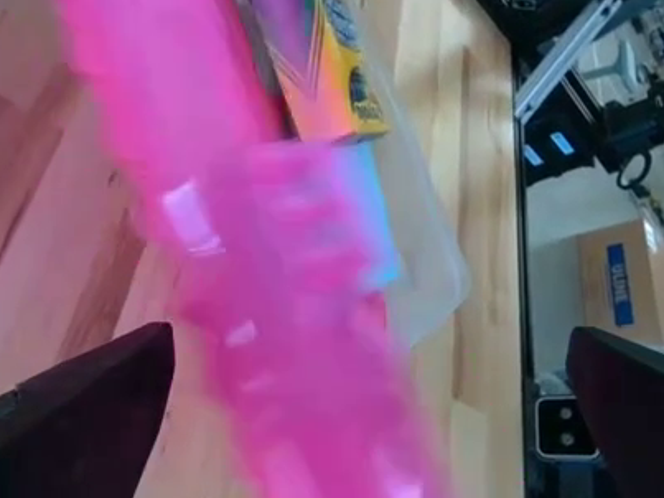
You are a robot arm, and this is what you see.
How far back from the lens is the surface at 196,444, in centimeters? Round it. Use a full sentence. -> The depth of the surface at 196,444 is 21 cm.
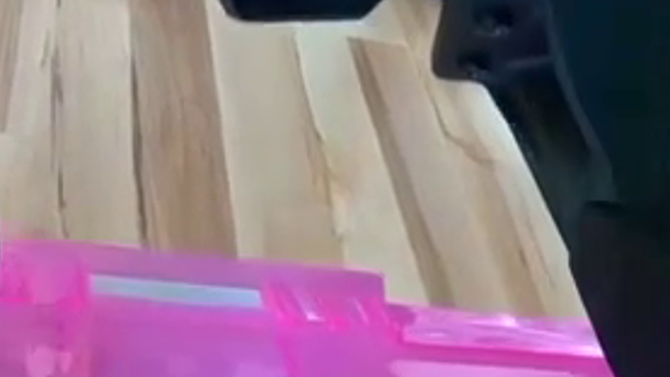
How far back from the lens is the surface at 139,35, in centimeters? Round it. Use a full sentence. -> The depth of the surface at 139,35 is 39 cm.
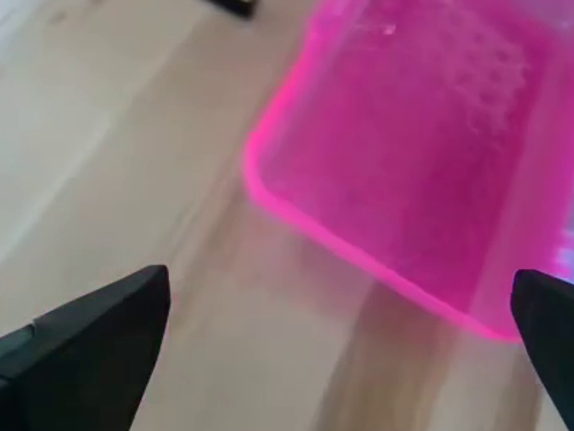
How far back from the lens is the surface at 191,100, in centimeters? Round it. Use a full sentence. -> The depth of the surface at 191,100 is 22 cm.
